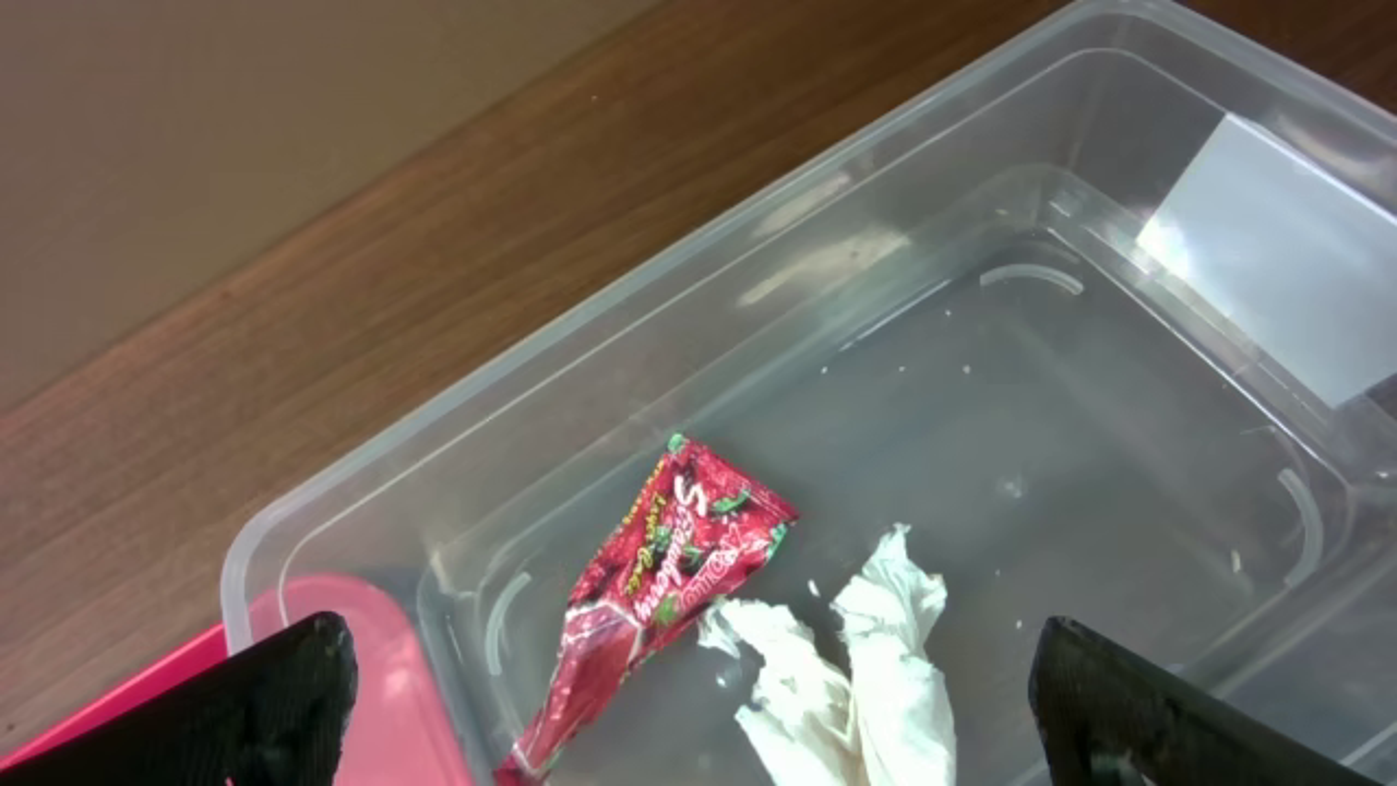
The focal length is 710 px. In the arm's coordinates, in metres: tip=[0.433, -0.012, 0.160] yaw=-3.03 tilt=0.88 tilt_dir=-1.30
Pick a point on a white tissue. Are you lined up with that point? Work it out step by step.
White tissue: at (841, 732)
Where the gripper would land if lowered vertically: (776, 691)
Gap right in the picture: about 0.019 m
Gap up in the picture: about -0.012 m
Picture right, in the arm's axes = (cos(yaw), sin(yaw)) = (cos(-3.03), sin(-3.03)) = (-0.994, -0.111)
Picture up, in the arm's axes = (-sin(yaw), cos(yaw)) = (0.111, -0.994)
Move = gap right * picture right + gap up * picture up = 0.019 * (-0.994, -0.111) + (-0.012) * (0.111, -0.994) = (-0.020, 0.010) m
Goal = tip + move = (0.433, -0.012) + (-0.020, 0.010) = (0.413, -0.002) m
Length of the move = sqrt((-0.020)^2 + 0.010^2) = 0.022 m
Lined up (within 0.02 m)? 0.022 >= 0.02, so no
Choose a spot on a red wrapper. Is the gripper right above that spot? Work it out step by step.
Red wrapper: at (701, 531)
Where the gripper would land if lowered vertically: (776, 691)
Gap right in the picture: about -0.025 m
Gap up in the picture: about 0.052 m
Picture right, in the arm's axes = (cos(yaw), sin(yaw)) = (cos(-3.03), sin(-3.03)) = (-0.994, -0.111)
Picture up, in the arm's axes = (-sin(yaw), cos(yaw)) = (0.111, -0.994)
Move = gap right * picture right + gap up * picture up = -0.025 * (-0.994, -0.111) + 0.052 * (0.111, -0.994) = (0.031, -0.049) m
Goal = tip + move = (0.433, -0.012) + (0.031, -0.049) = (0.464, -0.061) m
Length of the move = sqrt(0.031^2 + (-0.049)^2) = 0.058 m
Lined up (within 0.02 m)? 0.058 >= 0.02, so no
